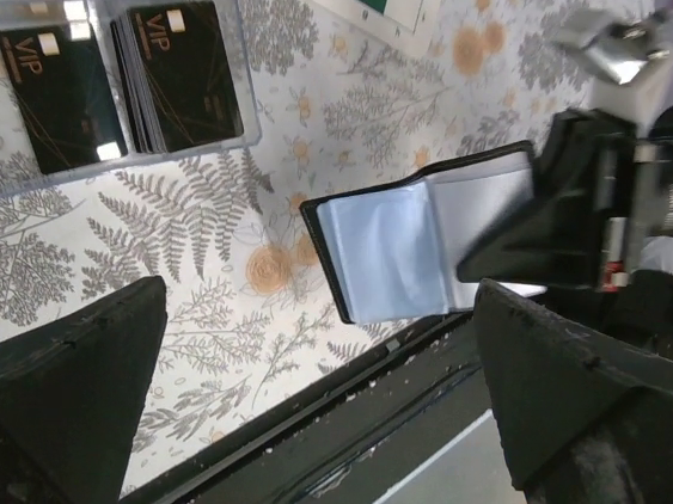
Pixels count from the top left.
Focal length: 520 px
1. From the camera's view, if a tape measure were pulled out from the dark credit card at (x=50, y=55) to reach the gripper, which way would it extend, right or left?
right
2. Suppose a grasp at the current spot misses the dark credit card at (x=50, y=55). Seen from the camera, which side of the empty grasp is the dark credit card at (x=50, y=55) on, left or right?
left
